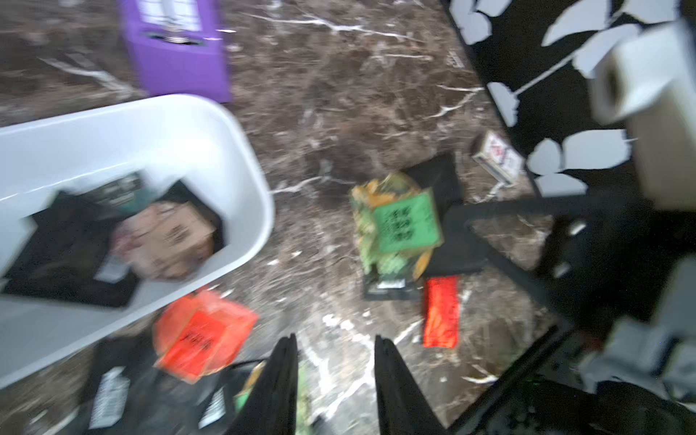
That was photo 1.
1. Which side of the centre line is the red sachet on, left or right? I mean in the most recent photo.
Left
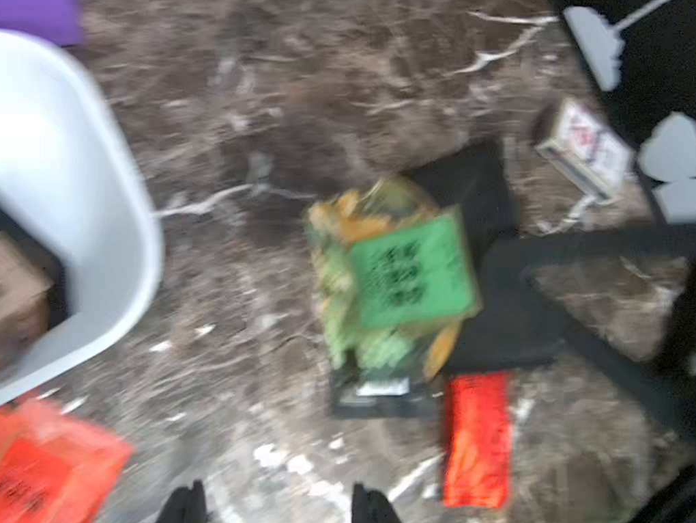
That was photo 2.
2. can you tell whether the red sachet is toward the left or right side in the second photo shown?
Left
